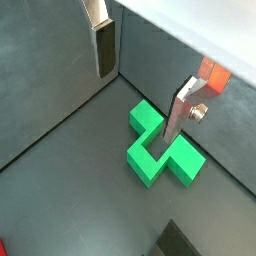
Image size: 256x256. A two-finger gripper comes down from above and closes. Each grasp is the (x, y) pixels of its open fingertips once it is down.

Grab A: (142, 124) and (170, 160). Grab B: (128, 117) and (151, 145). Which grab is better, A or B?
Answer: B

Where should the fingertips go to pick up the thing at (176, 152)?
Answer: [[167, 146], [195, 187]]

